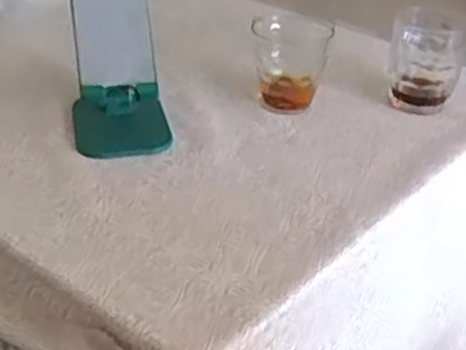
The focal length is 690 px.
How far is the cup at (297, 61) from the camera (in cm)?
73.1
